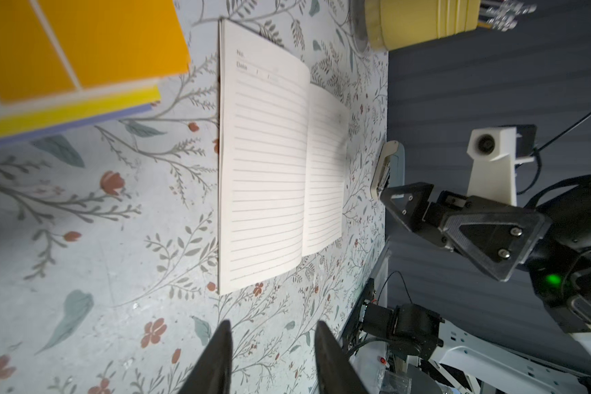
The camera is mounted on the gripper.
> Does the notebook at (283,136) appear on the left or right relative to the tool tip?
Right
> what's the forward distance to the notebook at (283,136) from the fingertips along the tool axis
Roughly 183 mm
